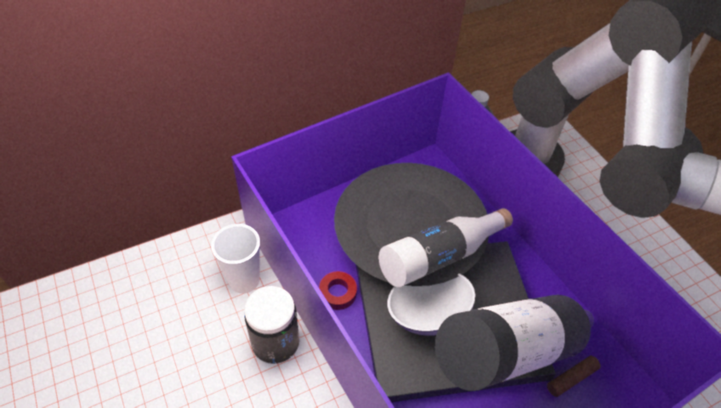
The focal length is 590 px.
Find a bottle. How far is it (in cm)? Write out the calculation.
Position in the image: (510, 339)
Endpoints: (503, 304), (527, 371)
Size in the image = sqrt((527 - 503)**2 + (371 - 304)**2) = 71 px
Real size ~ 8.2 cm
Depth = focal length * real size / size in the image = 590 * 8.2 / 71 = 68.1 cm
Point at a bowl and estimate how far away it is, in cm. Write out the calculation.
Position in the image: (429, 304)
Endpoints: (392, 315), (474, 298)
Size in the image = sqrt((474 - 392)**2 + (315 - 298)**2) = 84 px
Real size ~ 12.1 cm
Depth = focal length * real size / size in the image = 590 * 12.1 / 84 = 85.0 cm
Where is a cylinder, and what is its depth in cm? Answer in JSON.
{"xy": [573, 376], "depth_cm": 84.1}
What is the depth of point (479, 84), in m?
2.292
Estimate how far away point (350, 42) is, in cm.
134.1
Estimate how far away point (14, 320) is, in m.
0.894
